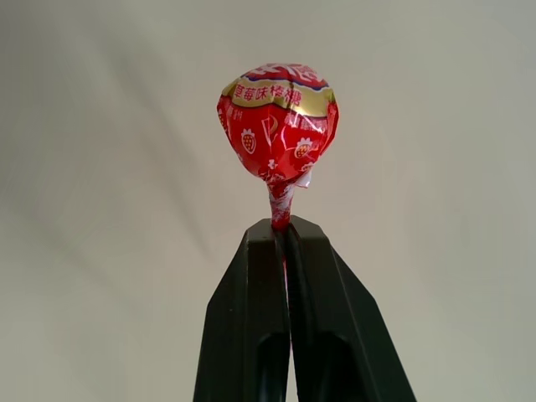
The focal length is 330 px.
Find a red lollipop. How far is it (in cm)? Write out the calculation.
Location: (280, 134)
Endpoints: (241, 162), (338, 109)
Apparent span = √((338 − 241)² + (162 − 109)²) = 111 px
Physical span ≈ 2.7 cm
Depth = focal length × physical span / apparent span = 330 × 2.7 / 111 = 8.0 cm
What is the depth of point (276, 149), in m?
0.075
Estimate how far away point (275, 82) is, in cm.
7.5
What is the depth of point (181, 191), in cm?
15.0
